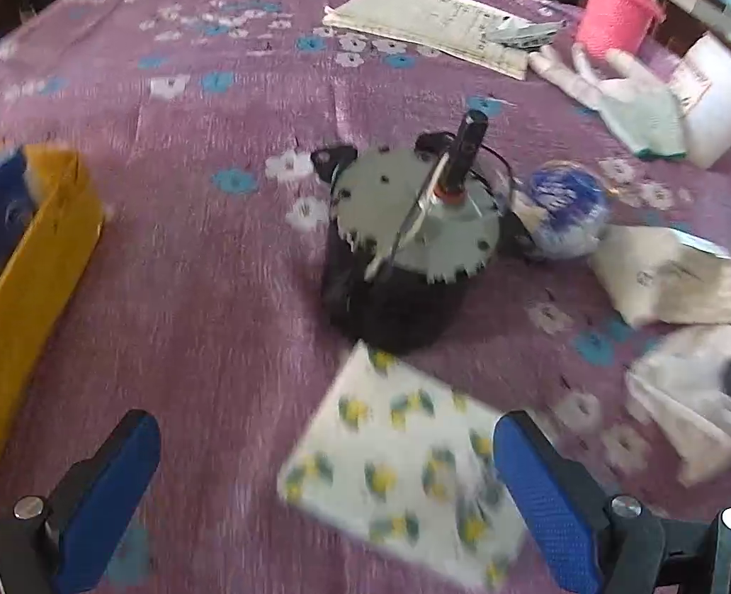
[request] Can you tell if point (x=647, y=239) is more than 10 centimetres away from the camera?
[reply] Yes
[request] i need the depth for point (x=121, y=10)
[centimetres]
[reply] Somewhere near 35.8 centimetres.
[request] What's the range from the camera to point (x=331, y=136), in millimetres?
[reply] 234 millimetres, roughly.
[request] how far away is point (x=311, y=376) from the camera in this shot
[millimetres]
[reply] Point (x=311, y=376) sits about 154 millimetres away.
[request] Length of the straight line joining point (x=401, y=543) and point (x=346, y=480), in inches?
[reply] roughly 1.1 inches
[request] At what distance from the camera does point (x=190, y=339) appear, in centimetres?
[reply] Depth: 15.5 centimetres.
